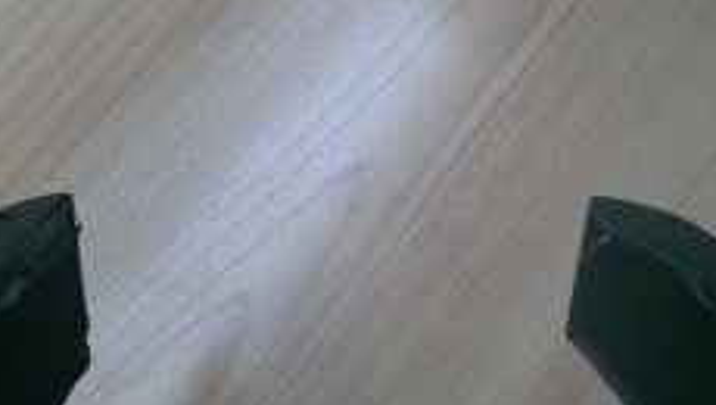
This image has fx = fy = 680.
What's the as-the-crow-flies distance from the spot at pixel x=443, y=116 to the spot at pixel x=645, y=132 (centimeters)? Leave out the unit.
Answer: 4.7
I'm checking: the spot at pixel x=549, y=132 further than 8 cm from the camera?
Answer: yes
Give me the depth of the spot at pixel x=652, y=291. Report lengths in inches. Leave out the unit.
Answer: 3.6
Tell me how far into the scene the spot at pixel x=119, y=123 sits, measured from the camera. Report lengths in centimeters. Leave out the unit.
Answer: 15.8
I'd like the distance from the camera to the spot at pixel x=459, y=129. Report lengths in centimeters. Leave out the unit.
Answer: 16.3
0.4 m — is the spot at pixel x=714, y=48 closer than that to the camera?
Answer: yes
